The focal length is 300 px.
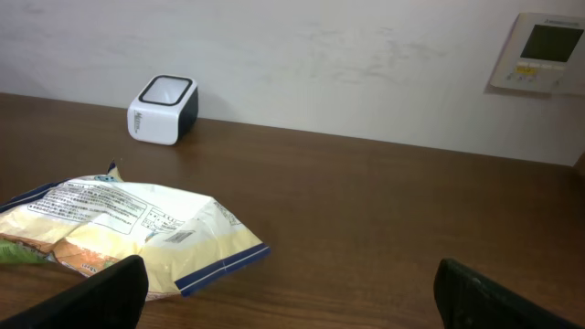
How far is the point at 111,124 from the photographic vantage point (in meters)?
0.560

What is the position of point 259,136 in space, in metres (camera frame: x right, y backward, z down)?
(-0.060, -0.584, -0.053)

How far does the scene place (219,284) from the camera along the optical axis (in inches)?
11.26

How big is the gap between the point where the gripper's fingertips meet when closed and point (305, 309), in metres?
0.205

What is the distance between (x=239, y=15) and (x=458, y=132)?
48.6 centimetres

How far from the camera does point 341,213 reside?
0.403 meters

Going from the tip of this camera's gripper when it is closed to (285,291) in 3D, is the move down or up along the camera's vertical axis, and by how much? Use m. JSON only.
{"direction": "down", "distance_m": 0.090}

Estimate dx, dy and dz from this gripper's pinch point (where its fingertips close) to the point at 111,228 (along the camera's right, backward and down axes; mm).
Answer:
(-152, -157, 21)

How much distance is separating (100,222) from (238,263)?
0.404ft

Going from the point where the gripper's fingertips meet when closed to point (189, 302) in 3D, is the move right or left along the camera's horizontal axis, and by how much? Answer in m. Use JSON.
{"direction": "left", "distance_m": 0.090}

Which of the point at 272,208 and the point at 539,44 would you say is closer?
the point at 272,208

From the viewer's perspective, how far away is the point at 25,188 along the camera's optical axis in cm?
37.6

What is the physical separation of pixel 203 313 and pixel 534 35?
64.5 cm

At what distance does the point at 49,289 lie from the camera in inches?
10.36

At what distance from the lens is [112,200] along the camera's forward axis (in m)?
0.261

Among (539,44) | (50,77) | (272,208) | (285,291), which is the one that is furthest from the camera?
(50,77)

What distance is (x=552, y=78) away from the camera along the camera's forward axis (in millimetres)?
528

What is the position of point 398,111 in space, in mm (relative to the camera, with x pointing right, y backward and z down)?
(217, -593, -103)

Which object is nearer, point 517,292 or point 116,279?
point 116,279

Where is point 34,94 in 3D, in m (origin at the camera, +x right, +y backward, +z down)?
(-0.562, -0.645, -0.151)

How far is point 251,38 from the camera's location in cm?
55.0

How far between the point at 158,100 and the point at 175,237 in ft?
1.099

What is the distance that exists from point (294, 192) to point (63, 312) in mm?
375

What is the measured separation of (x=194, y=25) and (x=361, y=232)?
46.9 cm

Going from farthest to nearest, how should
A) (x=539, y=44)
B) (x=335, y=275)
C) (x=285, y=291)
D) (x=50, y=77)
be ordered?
(x=50, y=77), (x=539, y=44), (x=335, y=275), (x=285, y=291)

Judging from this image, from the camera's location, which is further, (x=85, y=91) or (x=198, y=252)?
(x=85, y=91)

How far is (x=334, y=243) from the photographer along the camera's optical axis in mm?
351
